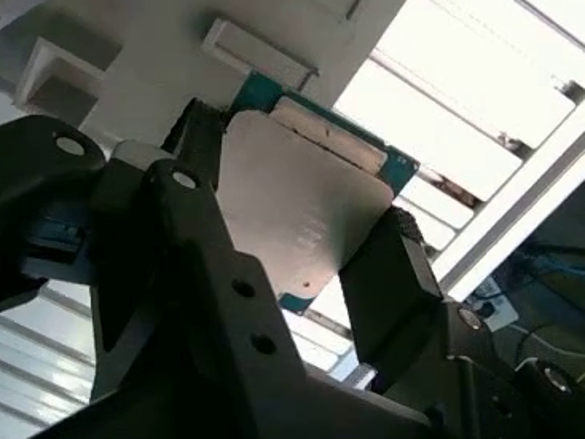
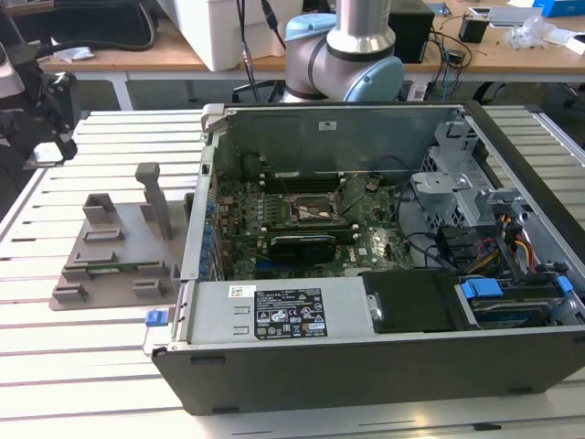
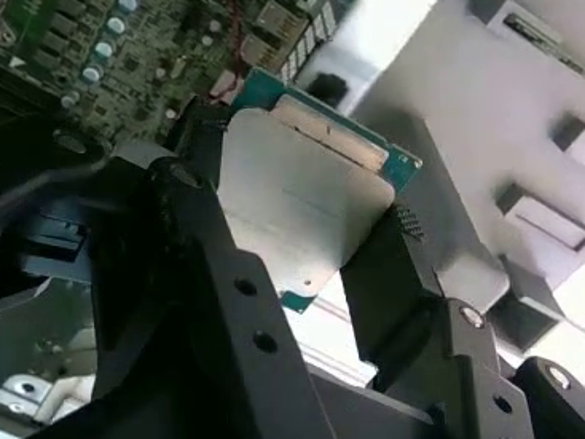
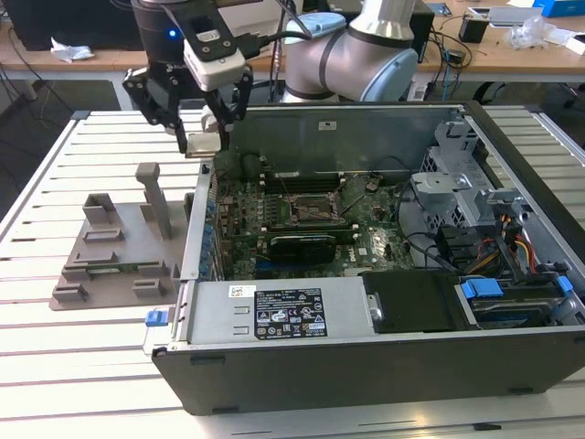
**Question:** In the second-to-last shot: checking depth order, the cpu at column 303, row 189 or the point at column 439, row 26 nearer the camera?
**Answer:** Looking at the cpu at column 303, row 189 and the point at column 439, row 26, what sits nearer the lens is the cpu at column 303, row 189.

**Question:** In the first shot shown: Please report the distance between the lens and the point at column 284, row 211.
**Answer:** The point at column 284, row 211 has a depth from the camera of 0.150 m.

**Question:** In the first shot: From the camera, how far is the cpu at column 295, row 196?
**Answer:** Seen from the camera, the cpu at column 295, row 196 lies at a depth of 0.149 m.

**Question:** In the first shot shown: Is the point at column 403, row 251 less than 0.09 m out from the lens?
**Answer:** No.

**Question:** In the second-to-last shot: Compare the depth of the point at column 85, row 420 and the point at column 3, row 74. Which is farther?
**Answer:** Between the point at column 85, row 420 and the point at column 3, row 74, the more distant from the lens is the point at column 3, row 74.

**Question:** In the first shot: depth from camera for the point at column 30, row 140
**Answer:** Seen from the camera, the point at column 30, row 140 lies at a depth of 0.102 m.

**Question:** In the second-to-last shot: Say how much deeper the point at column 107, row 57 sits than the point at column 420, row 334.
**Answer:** From the camera, the point at column 107, row 57 is more distant than the point at column 420, row 334 by 0.183 m.

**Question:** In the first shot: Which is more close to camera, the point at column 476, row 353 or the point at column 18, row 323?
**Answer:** Of the point at column 476, row 353 and the point at column 18, row 323, the one in front from the camera's view is the point at column 476, row 353.

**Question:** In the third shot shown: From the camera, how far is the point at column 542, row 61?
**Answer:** The depth of the point at column 542, row 61 is 0.331 m.

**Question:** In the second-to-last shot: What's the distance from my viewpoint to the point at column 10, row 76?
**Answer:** The depth of the point at column 10, row 76 is 0.313 m.

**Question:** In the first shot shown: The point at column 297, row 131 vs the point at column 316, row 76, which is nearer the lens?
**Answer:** Between the point at column 297, row 131 and the point at column 316, row 76, the lens is nearest to the point at column 297, row 131.

